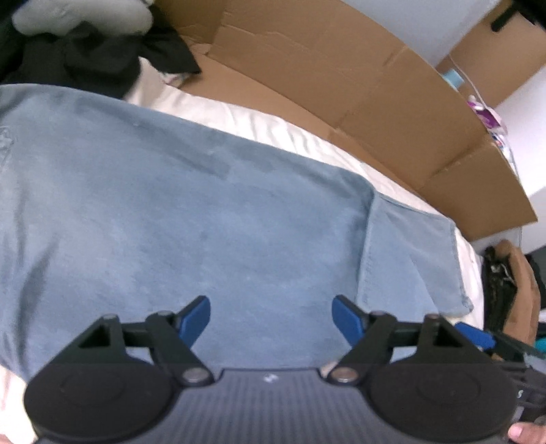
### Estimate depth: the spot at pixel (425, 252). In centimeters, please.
about 36.3 centimeters

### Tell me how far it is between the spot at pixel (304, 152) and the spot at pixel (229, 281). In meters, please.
about 0.218 meters

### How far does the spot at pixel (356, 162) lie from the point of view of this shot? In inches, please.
about 15.6 inches

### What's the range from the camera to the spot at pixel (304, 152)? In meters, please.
about 0.349 meters

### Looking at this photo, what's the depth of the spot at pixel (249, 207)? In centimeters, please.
about 26.5 centimeters

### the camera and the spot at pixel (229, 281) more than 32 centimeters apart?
no

